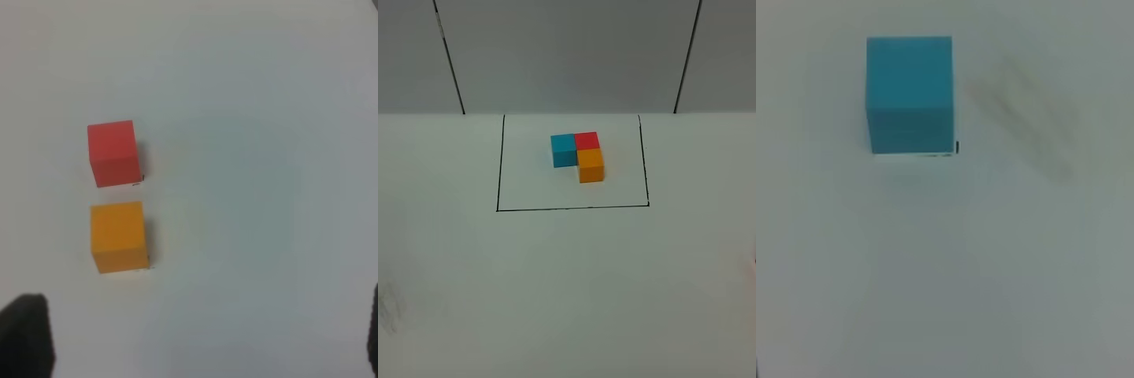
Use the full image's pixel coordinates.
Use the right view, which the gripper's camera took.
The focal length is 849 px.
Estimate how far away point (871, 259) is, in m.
0.379
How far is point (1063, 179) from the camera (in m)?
0.400
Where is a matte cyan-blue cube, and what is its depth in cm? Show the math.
Pixel: (909, 93)
Edges: (912, 37), (912, 154)
Apparent span = 154 - 37 = 117 px
True span ≈ 5.6 cm
Depth = focal length * true span / apparent span = 849 * 5.6 / 117 = 40.6 cm
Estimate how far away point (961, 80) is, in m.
0.432
